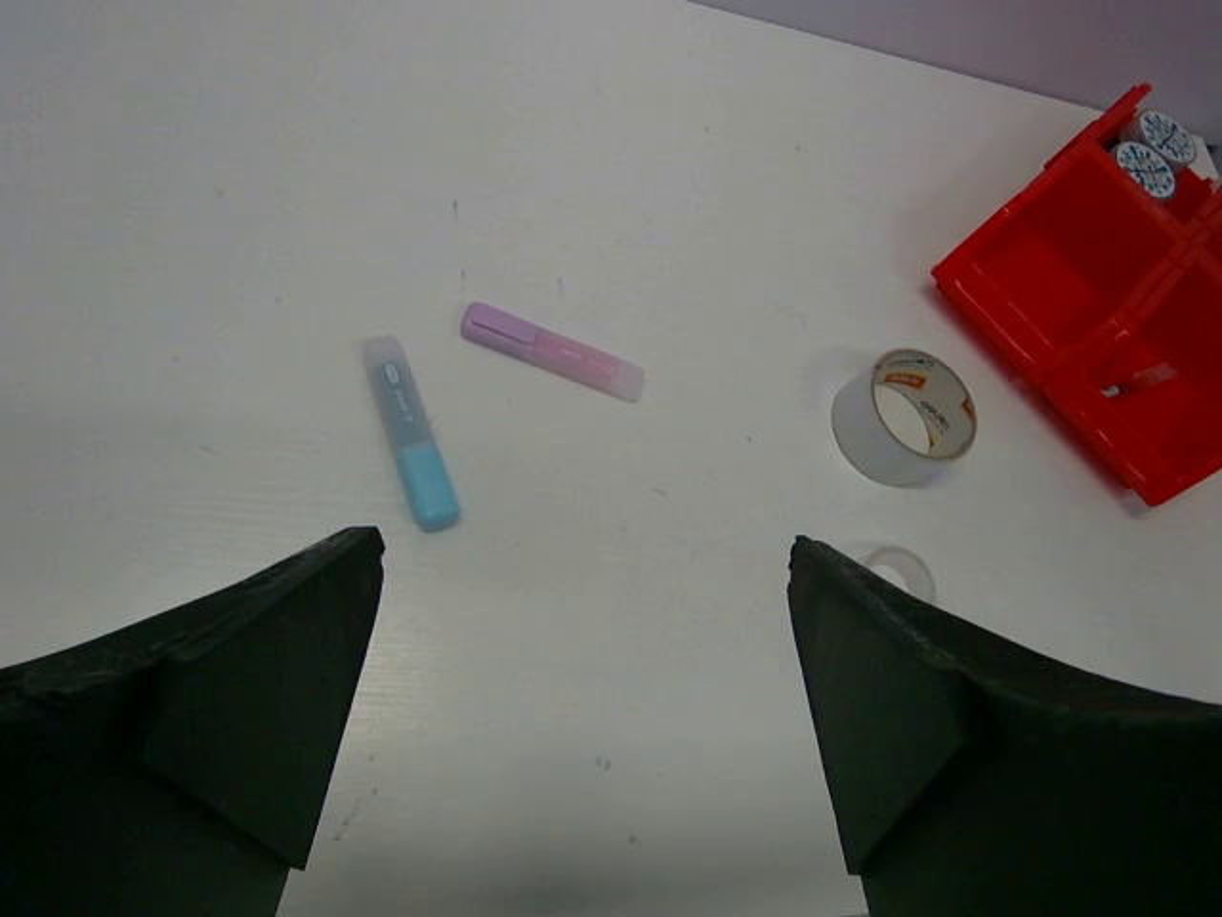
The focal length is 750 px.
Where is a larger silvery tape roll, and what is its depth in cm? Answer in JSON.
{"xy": [898, 457], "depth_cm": 48.3}
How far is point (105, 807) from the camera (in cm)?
7.0
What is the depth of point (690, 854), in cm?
39.1
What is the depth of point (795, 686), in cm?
44.1
